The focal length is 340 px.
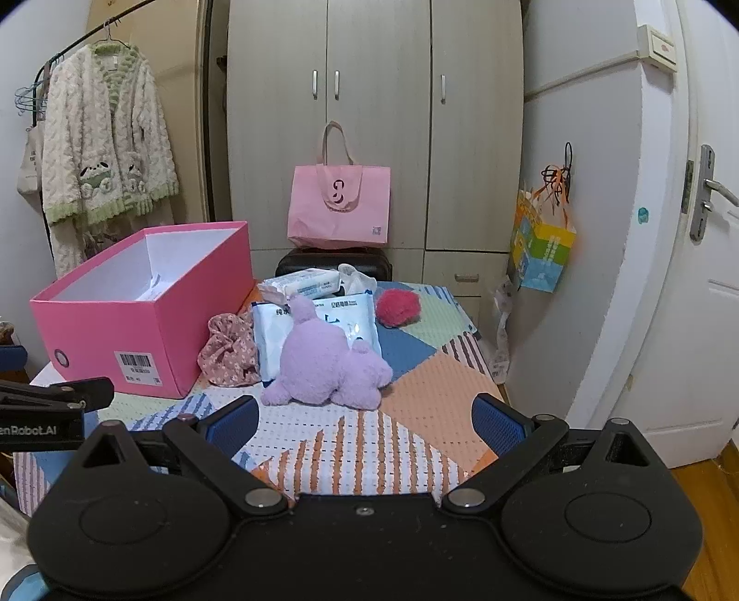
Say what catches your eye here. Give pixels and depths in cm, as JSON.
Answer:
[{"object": "pink tote bag", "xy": [340, 210], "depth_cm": 103.4}, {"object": "wardrobe", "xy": [373, 115], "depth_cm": 100.0}]

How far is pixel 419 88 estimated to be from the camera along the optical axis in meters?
0.952

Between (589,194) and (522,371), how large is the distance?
678 millimetres

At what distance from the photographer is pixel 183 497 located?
50mm

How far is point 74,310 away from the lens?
0.250 metres

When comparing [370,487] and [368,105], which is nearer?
[370,487]

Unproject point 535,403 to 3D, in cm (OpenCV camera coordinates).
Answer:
(56.3, 26.8, 100.4)

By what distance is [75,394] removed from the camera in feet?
0.426

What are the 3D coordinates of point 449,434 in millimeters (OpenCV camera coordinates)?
(75, 98, 282)

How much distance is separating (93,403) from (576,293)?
3.108ft

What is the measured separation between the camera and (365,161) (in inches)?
42.37

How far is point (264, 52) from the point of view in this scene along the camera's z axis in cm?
87.1

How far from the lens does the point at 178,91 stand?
0.984 m

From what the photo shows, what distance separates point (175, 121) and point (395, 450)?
1417mm

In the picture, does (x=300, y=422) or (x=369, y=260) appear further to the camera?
(x=369, y=260)

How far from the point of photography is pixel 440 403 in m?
0.319

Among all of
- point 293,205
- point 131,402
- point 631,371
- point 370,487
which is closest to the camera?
point 370,487

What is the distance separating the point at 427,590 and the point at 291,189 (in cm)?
121.4
